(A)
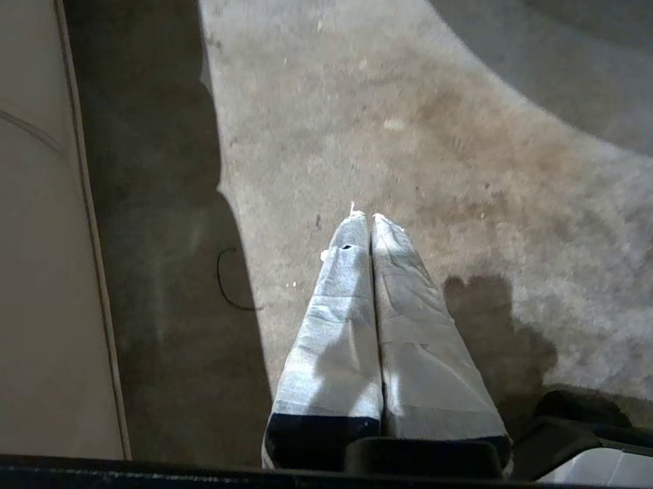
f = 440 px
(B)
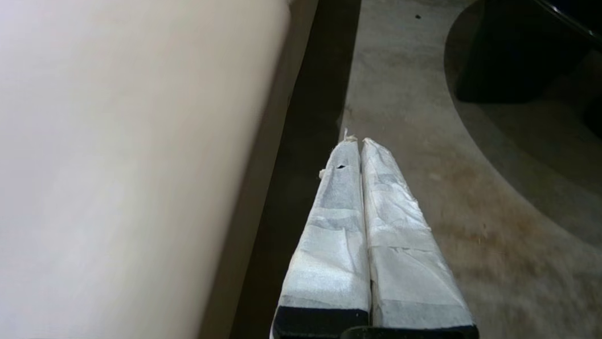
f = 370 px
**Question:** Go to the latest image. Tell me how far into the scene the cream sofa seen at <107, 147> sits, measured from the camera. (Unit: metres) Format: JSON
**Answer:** {"value_m": 0.327}

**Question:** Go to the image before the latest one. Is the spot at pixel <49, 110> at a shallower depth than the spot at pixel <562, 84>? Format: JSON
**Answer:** {"value": true}

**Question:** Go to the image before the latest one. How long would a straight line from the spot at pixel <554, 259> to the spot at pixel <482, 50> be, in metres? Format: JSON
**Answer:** {"value_m": 0.314}

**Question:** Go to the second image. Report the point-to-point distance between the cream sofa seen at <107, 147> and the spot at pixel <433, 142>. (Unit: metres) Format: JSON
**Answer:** {"value_m": 0.765}

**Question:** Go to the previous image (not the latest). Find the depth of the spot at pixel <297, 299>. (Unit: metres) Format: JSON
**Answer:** {"value_m": 0.591}

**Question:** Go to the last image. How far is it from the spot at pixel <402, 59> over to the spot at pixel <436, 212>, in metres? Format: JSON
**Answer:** {"value_m": 0.485}

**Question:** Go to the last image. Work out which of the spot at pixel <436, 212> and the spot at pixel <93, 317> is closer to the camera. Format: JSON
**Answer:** {"value": "spot at pixel <93, 317>"}

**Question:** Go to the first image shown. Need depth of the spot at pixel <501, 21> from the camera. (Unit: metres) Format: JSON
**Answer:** {"value_m": 0.637}

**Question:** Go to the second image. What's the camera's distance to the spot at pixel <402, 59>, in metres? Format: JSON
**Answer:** {"value_m": 1.057}

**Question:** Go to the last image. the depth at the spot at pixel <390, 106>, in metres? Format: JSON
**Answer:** {"value_m": 0.959}

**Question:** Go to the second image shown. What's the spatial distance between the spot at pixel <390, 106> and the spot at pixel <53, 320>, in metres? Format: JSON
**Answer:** {"value_m": 0.855}

